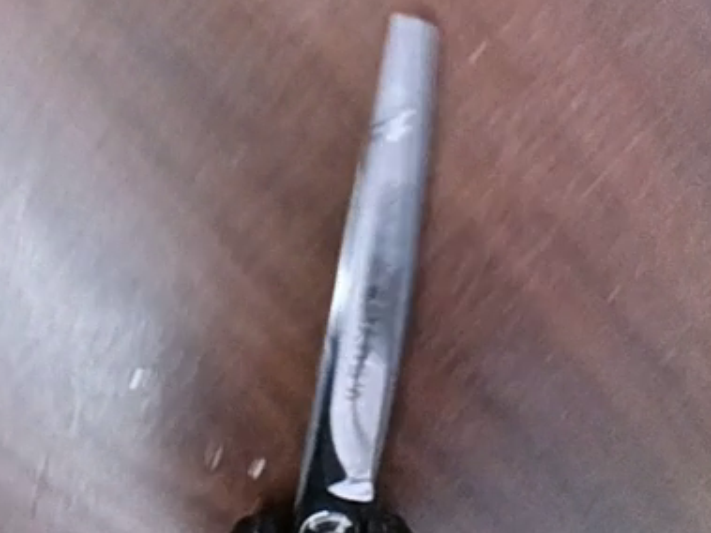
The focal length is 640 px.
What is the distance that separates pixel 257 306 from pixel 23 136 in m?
0.04

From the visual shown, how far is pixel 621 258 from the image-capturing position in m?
0.09

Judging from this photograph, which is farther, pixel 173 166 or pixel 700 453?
pixel 700 453

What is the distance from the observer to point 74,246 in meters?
0.08

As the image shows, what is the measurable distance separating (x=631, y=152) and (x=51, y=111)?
0.256 feet

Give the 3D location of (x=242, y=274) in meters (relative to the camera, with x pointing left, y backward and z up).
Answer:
(0.015, -0.083, -0.001)

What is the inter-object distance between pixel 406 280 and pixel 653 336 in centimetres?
4.1

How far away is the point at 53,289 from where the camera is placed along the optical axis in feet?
0.27

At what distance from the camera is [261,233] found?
8.1 centimetres

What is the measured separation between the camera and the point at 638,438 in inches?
3.79

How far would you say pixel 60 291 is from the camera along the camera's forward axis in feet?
0.27

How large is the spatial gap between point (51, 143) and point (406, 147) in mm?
46

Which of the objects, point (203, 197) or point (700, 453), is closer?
point (203, 197)

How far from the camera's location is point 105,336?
8.4 cm

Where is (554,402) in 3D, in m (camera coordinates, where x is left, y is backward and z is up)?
(-0.030, -0.092, -0.021)

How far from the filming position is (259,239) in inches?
3.20

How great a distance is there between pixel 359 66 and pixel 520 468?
65 mm

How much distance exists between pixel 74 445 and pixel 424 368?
54 millimetres

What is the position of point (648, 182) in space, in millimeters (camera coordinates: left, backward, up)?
(-41, -83, 11)

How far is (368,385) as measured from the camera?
8.5 centimetres
